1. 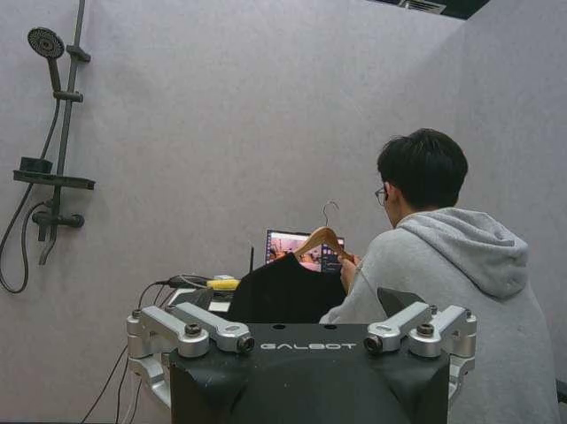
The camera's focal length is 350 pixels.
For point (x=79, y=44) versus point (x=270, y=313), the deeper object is point (x=79, y=44).
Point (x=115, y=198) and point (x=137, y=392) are 3 ft apart.
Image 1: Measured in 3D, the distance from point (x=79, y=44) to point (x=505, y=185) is 6 ft.
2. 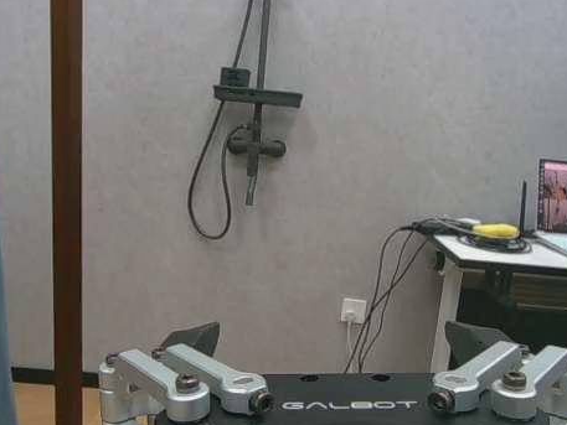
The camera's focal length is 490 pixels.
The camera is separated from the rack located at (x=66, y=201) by 3 ft.
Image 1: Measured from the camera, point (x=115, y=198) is 5 ft away.
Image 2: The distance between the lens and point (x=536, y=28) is 5 ft.
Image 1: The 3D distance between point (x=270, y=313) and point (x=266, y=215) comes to 3 ft.
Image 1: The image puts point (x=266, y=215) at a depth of 5 ft.
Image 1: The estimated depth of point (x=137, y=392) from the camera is 5 ft.
